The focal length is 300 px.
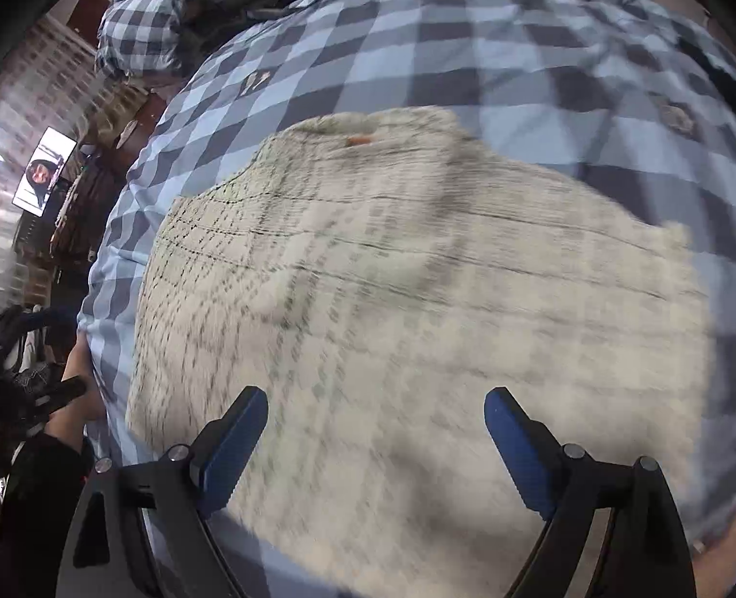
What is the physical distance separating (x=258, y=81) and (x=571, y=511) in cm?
52.7

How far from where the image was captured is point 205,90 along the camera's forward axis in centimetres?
40.9

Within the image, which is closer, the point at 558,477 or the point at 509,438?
the point at 558,477

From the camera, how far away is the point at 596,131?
0.168 m

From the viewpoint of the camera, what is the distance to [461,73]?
0.223m

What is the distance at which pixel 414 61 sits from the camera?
0.245 metres

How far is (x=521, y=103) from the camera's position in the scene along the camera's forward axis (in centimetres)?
19.6

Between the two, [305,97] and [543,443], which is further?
[305,97]

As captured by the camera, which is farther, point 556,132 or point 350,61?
point 350,61

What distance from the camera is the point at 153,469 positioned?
5.4cm

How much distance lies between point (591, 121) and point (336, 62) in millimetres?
296

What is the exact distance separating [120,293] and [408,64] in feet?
1.610

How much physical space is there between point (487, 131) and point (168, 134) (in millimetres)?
548

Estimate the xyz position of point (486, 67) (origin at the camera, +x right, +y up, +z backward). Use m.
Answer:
(0.116, 0.235, -0.216)

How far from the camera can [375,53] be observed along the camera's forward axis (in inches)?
10.58

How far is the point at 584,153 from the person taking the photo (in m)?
0.170

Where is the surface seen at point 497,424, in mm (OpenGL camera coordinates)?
(45, -44, -91)
